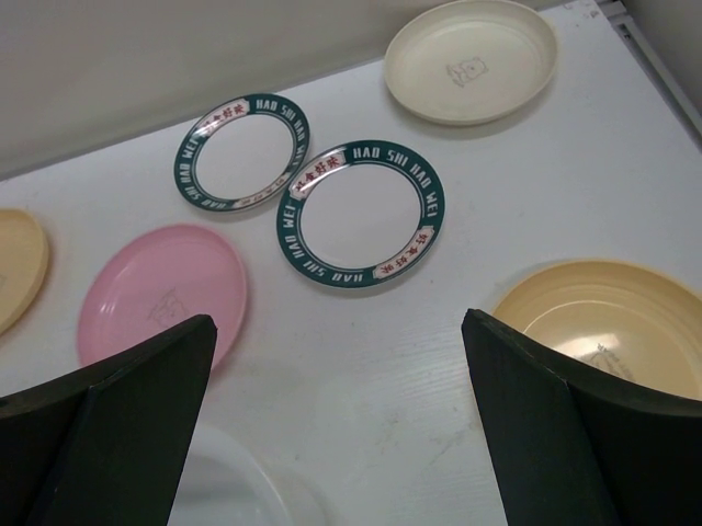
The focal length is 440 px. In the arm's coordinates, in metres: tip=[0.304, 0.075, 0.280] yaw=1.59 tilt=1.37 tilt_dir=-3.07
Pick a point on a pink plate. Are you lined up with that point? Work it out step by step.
Pink plate: pixel (162, 294)
Going straight down, the gripper lands at: (420, 425)
Error right in the image ≈ -0.272 m
Error up in the image ≈ 0.147 m
Image right, in the arm's axes = (cos(yaw), sin(yaw)) = (cos(1.59), sin(1.59)) = (-0.019, 1.000)
Image up, in the arm's axes = (-sin(yaw), cos(yaw)) = (-1.000, -0.019)
Move = error right × image right + error up × image up = -0.272 × (-0.019, 1.000) + 0.147 × (-1.000, -0.019) = (-0.142, -0.275) m
Target = tip + move = (0.304, 0.075) + (-0.142, -0.275) = (0.162, -0.200) m
Length of the move = √((-0.142)² + (-0.275)²) = 0.309 m
Lined up (within 0.02 m)? 0.309 ≥ 0.02, so no
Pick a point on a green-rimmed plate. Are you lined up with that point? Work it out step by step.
Green-rimmed plate: pixel (360, 215)
Going straight down, the gripper lands at: (420, 425)
Error right in the image ≈ -0.047 m
Error up in the image ≈ 0.215 m
Image right, in the arm's axes = (cos(yaw), sin(yaw)) = (cos(1.59), sin(1.59)) = (-0.019, 1.000)
Image up, in the arm's axes = (-sin(yaw), cos(yaw)) = (-1.000, -0.019)
Move = error right × image right + error up × image up = -0.047 × (-0.019, 1.000) + 0.215 × (-1.000, -0.019) = (-0.214, -0.051) m
Target = tip + move = (0.304, 0.075) + (-0.214, -0.051) = (0.090, 0.024) m
Length of the move = √((-0.214)² + (-0.051)²) = 0.220 m
Lined up (within 0.02 m)? 0.220 ≥ 0.02, so no
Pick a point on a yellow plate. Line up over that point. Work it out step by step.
Yellow plate: pixel (609, 329)
Going straight down, the gripper lands at: (420, 425)
Error right in the image ≈ 0.165 m
Error up in the image ≈ 0.069 m
Image right, in the arm's axes = (cos(yaw), sin(yaw)) = (cos(1.59), sin(1.59)) = (-0.019, 1.000)
Image up, in the arm's axes = (-sin(yaw), cos(yaw)) = (-1.000, -0.019)
Move = error right × image right + error up × image up = 0.165 × (-0.019, 1.000) + 0.069 × (-1.000, -0.019) = (-0.072, 0.164) m
Target = tip + move = (0.304, 0.075) + (-0.072, 0.164) = (0.232, 0.239) m
Length of the move = √((-0.072)² + 0.164²) = 0.179 m
Lined up before moving (within 0.02 m)? 0.179 ≥ 0.02, so no
